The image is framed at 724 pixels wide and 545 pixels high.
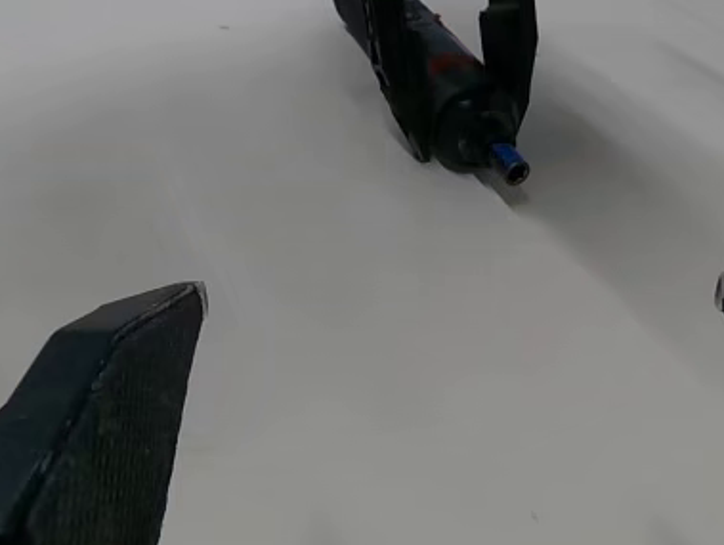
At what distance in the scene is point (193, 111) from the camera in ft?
1.123

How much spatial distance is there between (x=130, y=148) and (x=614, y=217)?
20.2 centimetres

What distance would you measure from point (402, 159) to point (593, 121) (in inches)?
3.39

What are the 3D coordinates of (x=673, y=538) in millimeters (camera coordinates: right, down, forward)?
(72, 61, 173)

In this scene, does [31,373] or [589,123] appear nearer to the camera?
[31,373]

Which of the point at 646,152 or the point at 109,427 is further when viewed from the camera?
the point at 646,152

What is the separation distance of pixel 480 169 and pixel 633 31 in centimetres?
15.1

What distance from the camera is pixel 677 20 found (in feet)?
1.262

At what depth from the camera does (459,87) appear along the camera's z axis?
28.0 cm

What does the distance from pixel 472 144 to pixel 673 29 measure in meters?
0.174

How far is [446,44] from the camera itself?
0.990ft

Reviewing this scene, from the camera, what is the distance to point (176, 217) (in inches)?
11.27

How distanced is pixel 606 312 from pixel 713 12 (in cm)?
24.4

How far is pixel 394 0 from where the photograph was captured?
28.1 cm

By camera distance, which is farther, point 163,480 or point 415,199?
point 415,199

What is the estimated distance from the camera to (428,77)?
291mm

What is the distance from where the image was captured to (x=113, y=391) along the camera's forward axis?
2.86 inches

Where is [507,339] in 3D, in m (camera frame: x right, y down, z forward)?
(0.045, 0.020, 0.233)

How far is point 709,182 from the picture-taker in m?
0.282

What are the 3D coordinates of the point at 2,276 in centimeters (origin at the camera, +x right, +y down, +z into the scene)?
(-12.7, 0.1, 26.9)

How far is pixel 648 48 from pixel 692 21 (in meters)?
0.042
